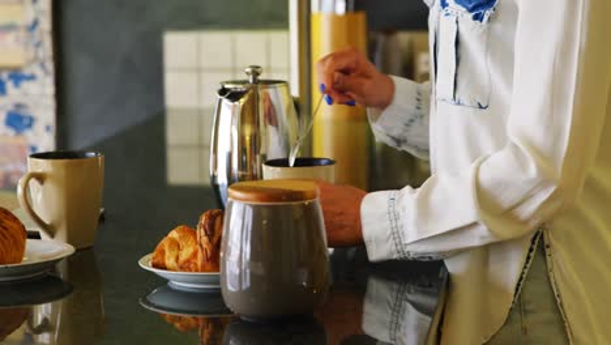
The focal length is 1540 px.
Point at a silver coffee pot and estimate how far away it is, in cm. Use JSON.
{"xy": [250, 130], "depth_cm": 200.8}
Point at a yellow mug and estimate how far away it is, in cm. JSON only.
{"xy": [64, 195], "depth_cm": 188.2}
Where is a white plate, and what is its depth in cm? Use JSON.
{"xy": [183, 276], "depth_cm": 169.2}
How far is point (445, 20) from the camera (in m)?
1.908
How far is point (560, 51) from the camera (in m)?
1.702
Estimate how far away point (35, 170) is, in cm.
188.5
